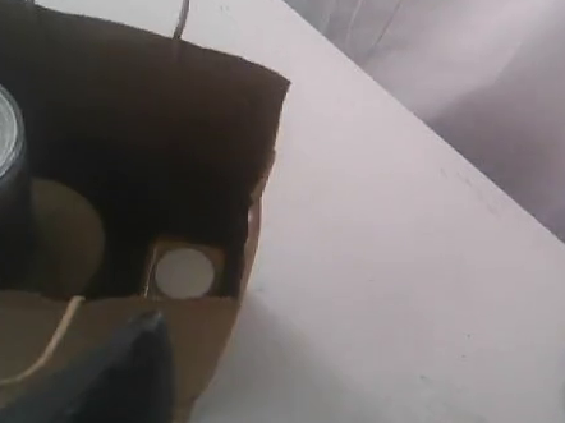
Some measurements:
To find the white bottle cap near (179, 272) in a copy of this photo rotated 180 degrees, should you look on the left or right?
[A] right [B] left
A

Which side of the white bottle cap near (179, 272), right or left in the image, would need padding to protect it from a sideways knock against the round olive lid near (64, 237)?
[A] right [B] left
B

